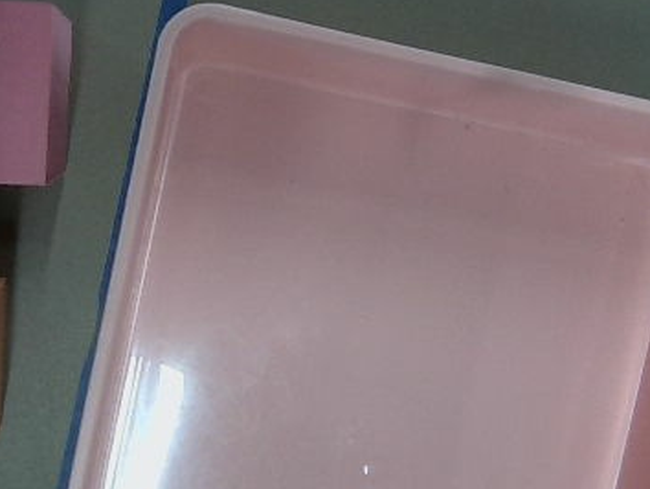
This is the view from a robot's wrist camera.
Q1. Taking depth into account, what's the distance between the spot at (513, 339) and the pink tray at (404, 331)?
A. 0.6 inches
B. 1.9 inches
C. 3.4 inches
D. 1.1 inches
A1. B.

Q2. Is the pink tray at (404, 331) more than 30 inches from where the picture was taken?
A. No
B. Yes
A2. A.

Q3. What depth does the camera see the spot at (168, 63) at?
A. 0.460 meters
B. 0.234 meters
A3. B.

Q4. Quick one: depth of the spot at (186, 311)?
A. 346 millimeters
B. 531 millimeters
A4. A.

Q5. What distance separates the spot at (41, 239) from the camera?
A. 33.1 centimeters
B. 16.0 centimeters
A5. A.

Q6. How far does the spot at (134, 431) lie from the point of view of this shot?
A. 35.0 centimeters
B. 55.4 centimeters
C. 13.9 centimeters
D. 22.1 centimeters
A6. A.

